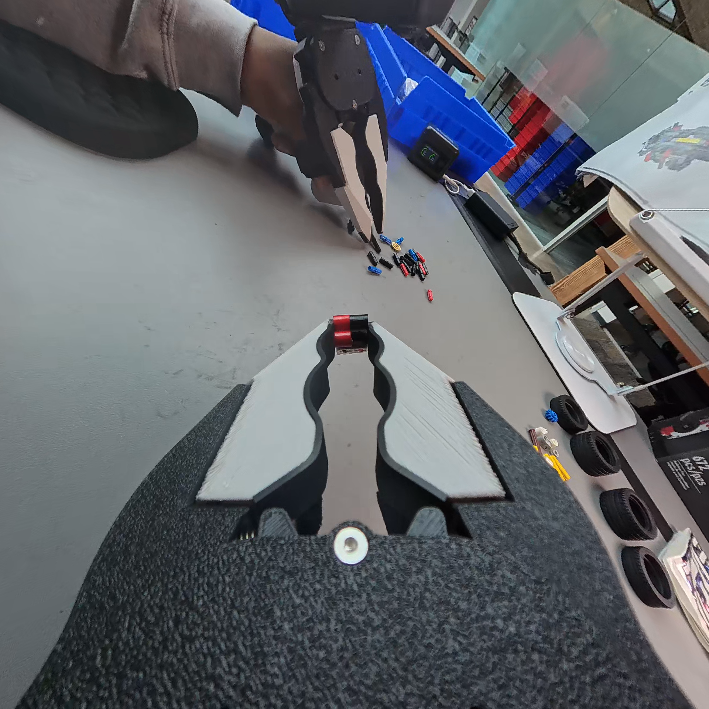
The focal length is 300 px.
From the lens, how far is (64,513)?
113 mm

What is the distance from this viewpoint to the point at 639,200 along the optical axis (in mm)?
353

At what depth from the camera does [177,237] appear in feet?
0.67

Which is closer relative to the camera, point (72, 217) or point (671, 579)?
point (72, 217)

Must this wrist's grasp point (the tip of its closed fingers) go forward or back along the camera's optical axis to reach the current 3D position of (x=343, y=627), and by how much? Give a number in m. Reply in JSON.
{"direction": "back", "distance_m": 0.110}

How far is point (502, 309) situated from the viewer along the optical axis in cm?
41.7

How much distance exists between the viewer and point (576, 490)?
283 mm

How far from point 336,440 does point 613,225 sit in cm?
497.7

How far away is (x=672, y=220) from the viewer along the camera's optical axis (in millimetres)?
330

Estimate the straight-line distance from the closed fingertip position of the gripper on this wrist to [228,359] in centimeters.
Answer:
8.2

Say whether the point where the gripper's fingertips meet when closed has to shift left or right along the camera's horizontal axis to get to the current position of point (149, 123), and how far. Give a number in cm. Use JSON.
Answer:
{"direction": "left", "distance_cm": 15.7}

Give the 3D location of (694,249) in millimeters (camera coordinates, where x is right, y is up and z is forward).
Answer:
(360, 111, 315)

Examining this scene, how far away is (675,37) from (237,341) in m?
5.06

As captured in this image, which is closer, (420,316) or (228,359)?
(228,359)

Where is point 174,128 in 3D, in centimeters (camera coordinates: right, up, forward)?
(-14.7, 18.5, 24.4)

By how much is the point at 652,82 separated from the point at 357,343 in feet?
15.98

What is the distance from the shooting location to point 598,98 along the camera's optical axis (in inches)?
130.40

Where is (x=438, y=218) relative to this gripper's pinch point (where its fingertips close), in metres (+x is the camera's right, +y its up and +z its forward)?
(0.134, 0.203, 0.322)

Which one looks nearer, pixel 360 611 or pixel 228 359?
pixel 360 611

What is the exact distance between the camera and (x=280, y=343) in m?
0.20

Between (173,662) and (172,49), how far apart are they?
35.2cm

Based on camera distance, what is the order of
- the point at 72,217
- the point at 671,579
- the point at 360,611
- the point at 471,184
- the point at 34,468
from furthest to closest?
the point at 471,184
the point at 671,579
the point at 72,217
the point at 34,468
the point at 360,611

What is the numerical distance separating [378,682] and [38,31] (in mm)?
391

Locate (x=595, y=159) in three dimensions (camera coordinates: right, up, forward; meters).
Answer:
(0.340, 0.275, 0.420)

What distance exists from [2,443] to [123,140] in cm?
21.3

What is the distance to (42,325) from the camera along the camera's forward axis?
0.461ft

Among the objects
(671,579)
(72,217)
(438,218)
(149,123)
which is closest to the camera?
(72,217)
